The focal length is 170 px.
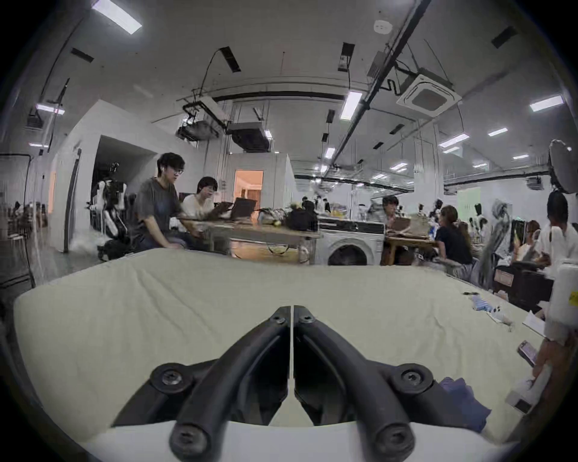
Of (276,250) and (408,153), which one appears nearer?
(276,250)

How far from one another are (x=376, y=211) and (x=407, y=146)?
611.7 centimetres

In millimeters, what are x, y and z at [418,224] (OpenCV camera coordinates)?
(1196, -63, 1302)

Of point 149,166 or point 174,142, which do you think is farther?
point 174,142

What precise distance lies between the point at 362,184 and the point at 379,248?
24.744 ft

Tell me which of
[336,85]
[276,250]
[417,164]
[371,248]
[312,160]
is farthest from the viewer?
[312,160]

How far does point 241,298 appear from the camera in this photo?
1.705 ft

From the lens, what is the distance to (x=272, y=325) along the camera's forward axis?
0.084 m

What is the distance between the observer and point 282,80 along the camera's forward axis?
3092 millimetres

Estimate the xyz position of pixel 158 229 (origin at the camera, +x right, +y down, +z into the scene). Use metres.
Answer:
(-0.956, -0.019, 1.017)

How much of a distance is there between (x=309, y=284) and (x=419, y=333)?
1.521 ft

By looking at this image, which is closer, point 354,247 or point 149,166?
point 354,247

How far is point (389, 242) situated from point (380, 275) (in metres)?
0.733

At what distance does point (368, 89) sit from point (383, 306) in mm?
4697

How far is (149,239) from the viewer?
1052 mm

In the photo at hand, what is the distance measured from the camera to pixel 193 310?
1.297 feet

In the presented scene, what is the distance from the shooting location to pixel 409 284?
68.0 cm

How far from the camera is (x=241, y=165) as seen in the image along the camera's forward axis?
610.9cm

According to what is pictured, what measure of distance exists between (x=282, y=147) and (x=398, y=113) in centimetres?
547.3

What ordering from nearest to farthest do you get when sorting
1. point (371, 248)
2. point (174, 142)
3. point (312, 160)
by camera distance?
point (371, 248), point (174, 142), point (312, 160)

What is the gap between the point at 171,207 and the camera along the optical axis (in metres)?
1.316

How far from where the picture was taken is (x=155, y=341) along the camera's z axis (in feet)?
0.798

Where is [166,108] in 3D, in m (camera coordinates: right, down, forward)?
(-4.323, -4.340, 3.971)
